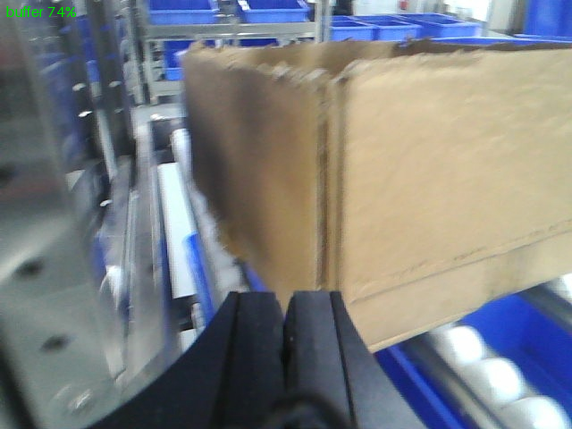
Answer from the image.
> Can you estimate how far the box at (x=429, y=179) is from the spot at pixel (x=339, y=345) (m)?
0.184 metres
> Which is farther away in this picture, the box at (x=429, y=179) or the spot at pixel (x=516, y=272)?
The spot at pixel (x=516, y=272)
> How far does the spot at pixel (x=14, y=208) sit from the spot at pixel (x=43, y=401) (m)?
0.124 metres
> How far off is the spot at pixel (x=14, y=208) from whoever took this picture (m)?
0.198 metres
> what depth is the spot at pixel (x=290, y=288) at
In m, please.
0.289 metres
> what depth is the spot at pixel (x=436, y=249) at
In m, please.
0.276 metres
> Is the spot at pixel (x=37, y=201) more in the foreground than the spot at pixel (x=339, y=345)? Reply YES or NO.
NO
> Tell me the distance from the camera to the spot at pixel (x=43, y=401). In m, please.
0.251 metres
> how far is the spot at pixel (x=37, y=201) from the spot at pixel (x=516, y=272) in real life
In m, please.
0.320 metres
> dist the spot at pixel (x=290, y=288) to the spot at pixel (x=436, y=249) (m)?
0.096 metres
